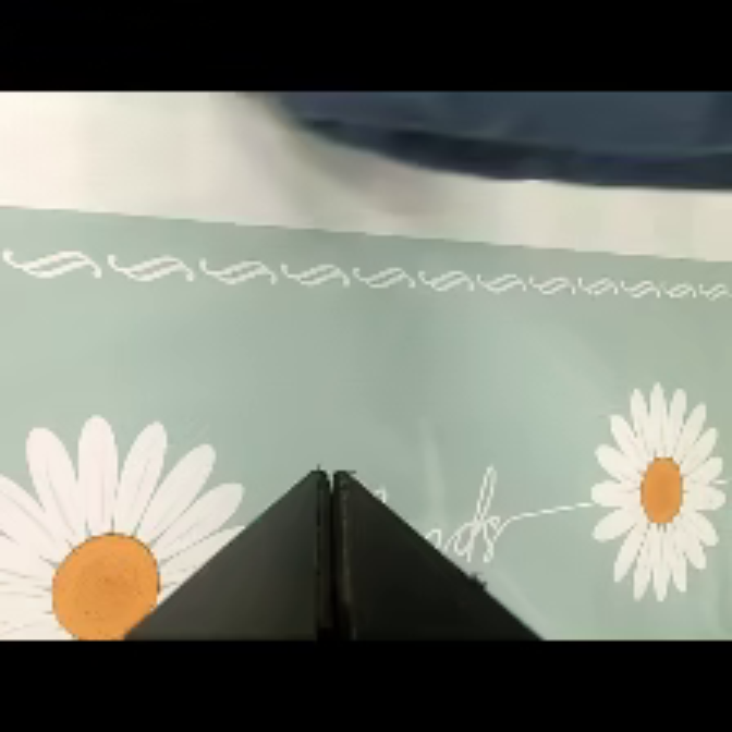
Prompt: Give the depth of pixel (452, 527) relative to the camera. I need it in cm. Round it.
Response: 36 cm

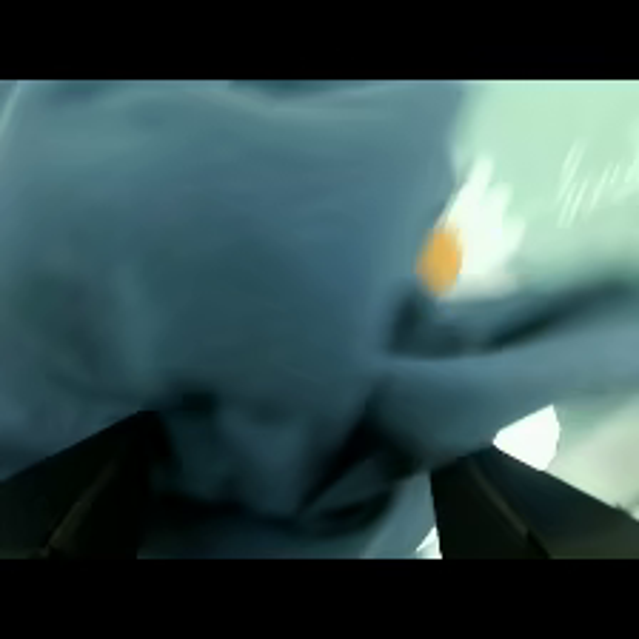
Prompt: Give the depth of pixel (549, 449) relative to the camera. I need it in cm. Round it.
Response: 36 cm

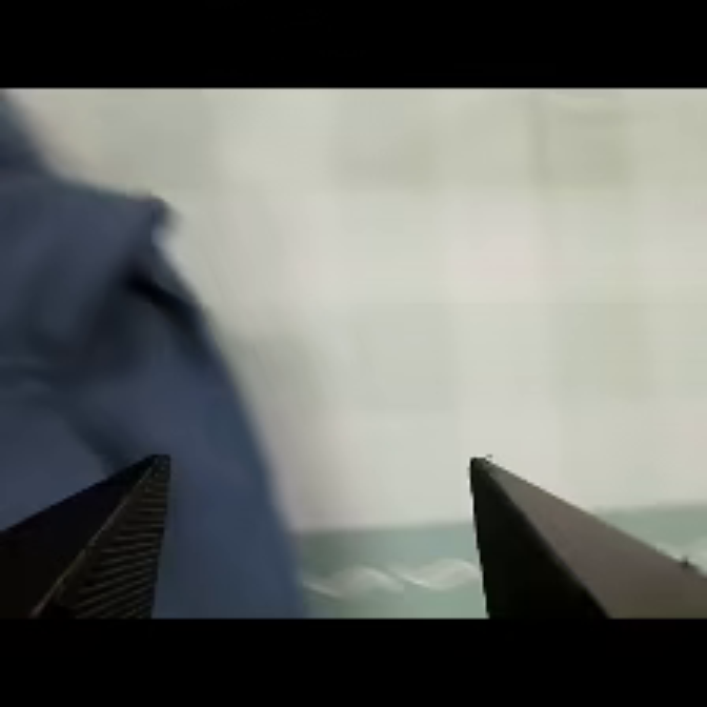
Prompt: Give the depth of pixel (127, 124) relative to the camera. I need it in cm. Round it.
Response: 26 cm

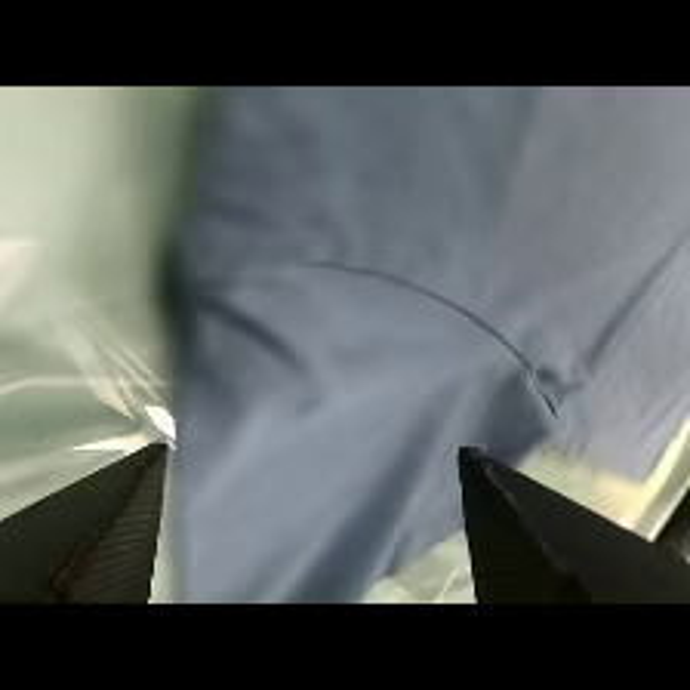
Prompt: Give the depth of pixel (244, 331) relative to the camera. I need it in cm. Round it.
Response: 19 cm

